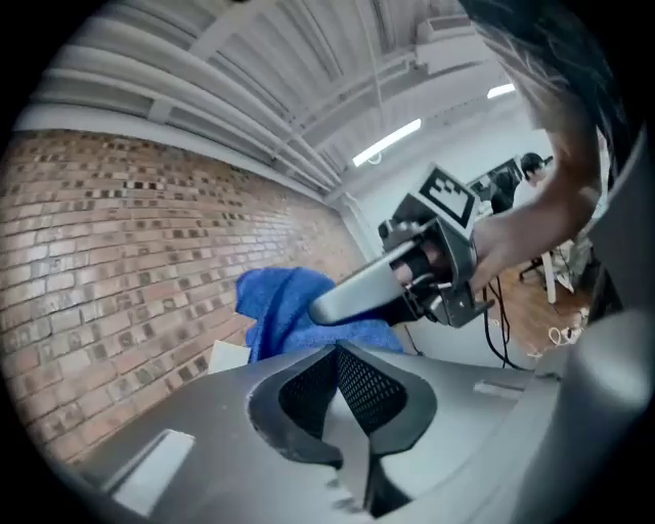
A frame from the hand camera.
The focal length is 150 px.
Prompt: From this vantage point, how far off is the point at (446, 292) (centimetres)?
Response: 11.1 centimetres.

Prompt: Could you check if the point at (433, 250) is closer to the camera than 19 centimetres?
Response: Yes.

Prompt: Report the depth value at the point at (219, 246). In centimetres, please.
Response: 70.6 centimetres.

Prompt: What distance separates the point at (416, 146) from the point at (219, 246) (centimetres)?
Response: 347.8 centimetres.

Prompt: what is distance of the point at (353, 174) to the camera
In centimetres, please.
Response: 277.3 centimetres.

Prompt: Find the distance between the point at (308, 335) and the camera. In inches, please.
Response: 4.5 inches.

